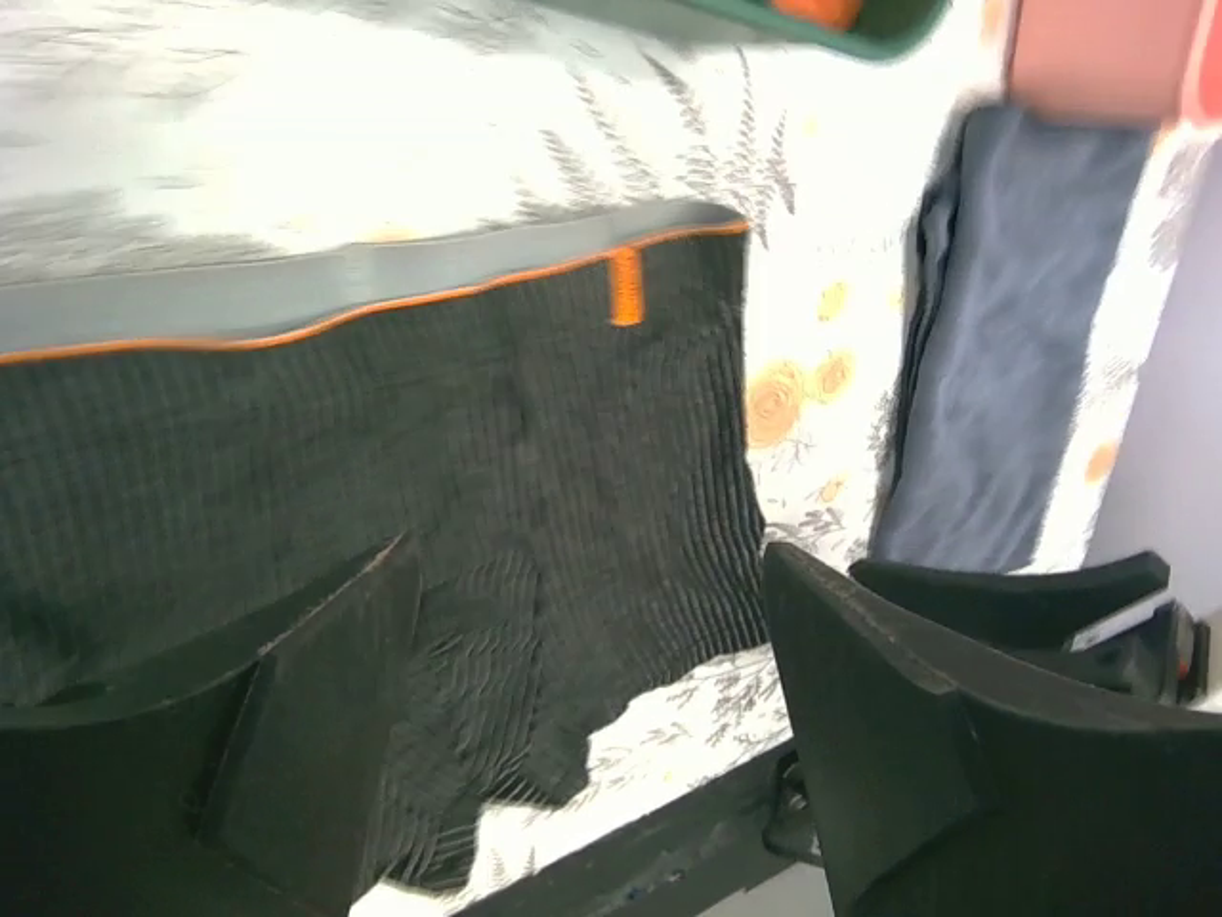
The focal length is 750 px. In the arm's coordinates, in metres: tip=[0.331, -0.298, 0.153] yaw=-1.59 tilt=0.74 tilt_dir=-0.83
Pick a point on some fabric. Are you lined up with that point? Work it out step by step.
Fabric: pixel (1020, 228)
Where the gripper would land if lowered straight down: (381, 394)
Error right in the image ≈ 0.323 m
Error up in the image ≈ 0.040 m
Image right, in the arm's axes = (cos(yaw), sin(yaw)) = (cos(-1.59), sin(-1.59)) = (-0.019, -1.000)
Image up, in the arm's axes = (-sin(yaw), cos(yaw)) = (1.000, -0.019)
Move = error right × image right + error up × image up = 0.323 × (-0.019, -1.000) + 0.040 × (1.000, -0.019) = (0.034, -0.324) m
New position = tip + move = (0.331, -0.298) + (0.034, -0.324) = (0.365, -0.622) m
Distance to move = √(0.034² + (-0.324)²) = 0.326 m
Lined up (within 0.02 m)? 0.326 ≥ 0.02, so no
